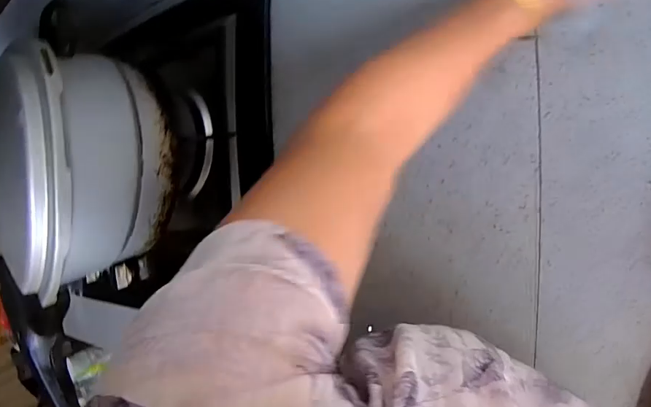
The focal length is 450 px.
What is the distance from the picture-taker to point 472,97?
378 millimetres

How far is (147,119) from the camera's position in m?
0.415

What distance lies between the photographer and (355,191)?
27.7 cm

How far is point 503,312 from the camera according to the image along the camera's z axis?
38.4 cm

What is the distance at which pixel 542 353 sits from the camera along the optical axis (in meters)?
0.368

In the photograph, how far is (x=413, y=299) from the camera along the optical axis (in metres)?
0.432

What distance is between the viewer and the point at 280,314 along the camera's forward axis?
0.162 meters

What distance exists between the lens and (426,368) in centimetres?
22.6
